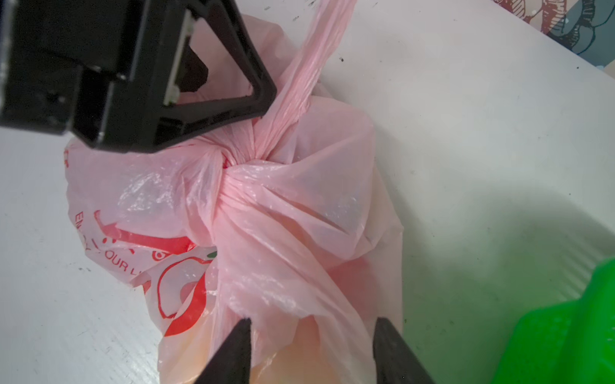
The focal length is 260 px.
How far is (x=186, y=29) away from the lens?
0.271 feet

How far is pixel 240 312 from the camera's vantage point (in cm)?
11.5

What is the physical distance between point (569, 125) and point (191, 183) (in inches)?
16.93

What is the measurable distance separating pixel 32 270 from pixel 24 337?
4.6cm

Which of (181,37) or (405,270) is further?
(405,270)

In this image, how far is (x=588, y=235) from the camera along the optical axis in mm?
260

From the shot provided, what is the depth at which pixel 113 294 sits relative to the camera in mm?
214

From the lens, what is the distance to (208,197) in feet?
0.420

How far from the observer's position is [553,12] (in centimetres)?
35.1

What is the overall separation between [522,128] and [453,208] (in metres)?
0.147

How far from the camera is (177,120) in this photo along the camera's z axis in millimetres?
95

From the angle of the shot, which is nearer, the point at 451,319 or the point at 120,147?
the point at 120,147

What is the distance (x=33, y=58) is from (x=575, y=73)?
1.734ft

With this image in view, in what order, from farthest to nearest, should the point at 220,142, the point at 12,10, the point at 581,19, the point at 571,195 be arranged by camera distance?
1. the point at 581,19
2. the point at 571,195
3. the point at 220,142
4. the point at 12,10

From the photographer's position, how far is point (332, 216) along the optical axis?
14.1 cm

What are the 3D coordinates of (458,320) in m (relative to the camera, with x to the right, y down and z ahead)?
(0.134, 0.105, 0.225)

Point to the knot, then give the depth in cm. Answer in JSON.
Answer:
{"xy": [240, 184], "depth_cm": 13.1}

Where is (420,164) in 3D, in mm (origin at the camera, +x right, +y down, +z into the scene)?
(122, -28, 273)
